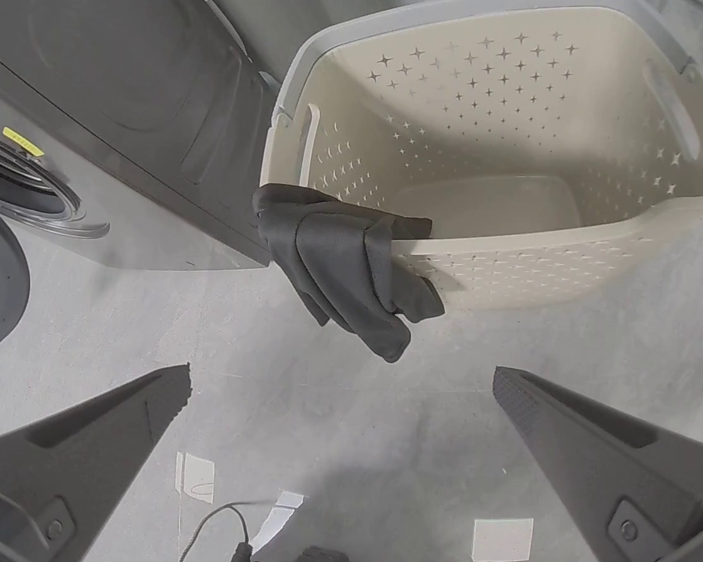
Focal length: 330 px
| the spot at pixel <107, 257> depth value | 714mm |
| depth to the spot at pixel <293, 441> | 568mm |
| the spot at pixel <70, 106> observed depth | 245mm |
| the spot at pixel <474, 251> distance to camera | 229mm |
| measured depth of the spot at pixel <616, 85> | 271mm |
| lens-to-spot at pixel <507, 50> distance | 295mm |
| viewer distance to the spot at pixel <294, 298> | 640mm |
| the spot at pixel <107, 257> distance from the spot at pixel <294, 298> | 524mm |
